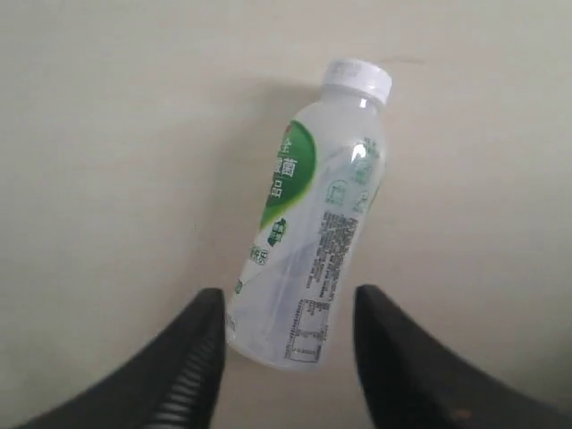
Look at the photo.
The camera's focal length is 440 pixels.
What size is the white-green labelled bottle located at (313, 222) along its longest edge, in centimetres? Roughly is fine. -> ~18 centimetres
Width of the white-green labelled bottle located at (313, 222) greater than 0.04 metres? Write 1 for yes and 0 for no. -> 1
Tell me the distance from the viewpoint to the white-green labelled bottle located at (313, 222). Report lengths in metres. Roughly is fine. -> ~0.24 metres
